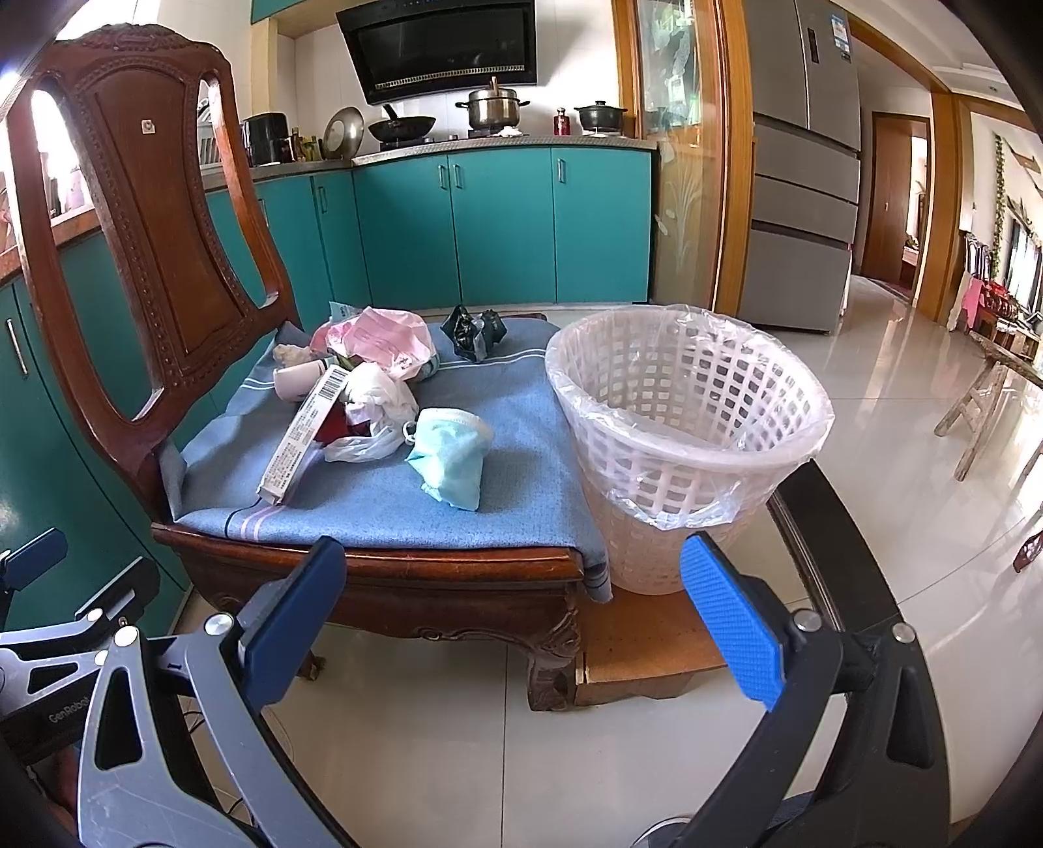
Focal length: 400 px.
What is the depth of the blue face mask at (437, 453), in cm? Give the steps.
True size ≈ 4.9 cm
Endpoints: (413, 448), (482, 464)
Size in pixels = √((482 - 413)² + (464 - 448)²) = 71 px
Distance = focal length · true size / size in pixels = 400 · 4.9 / 71 = 27.6 cm
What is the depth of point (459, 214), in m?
1.470
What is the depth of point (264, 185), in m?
0.804
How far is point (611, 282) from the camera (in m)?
1.647
